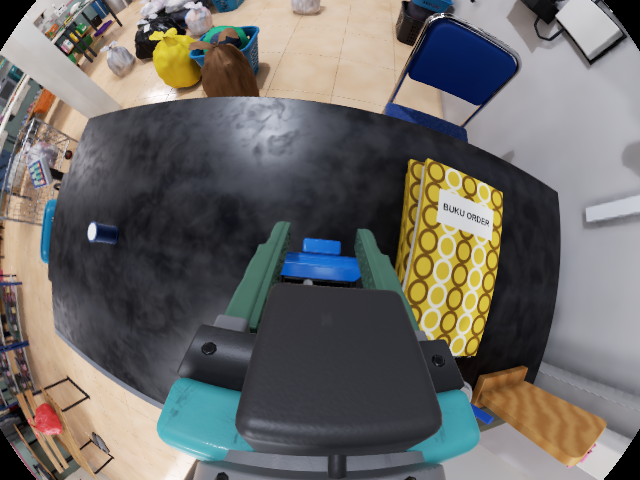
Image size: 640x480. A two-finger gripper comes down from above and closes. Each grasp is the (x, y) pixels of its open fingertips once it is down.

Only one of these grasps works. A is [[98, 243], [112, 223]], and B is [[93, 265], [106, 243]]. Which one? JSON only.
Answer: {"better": "A", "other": "finger_hits_object"}

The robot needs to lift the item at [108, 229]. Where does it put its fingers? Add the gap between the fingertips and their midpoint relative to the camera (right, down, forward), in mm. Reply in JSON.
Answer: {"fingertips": [[103, 249], [107, 218]], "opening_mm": 51, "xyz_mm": [-349, -10, 245]}

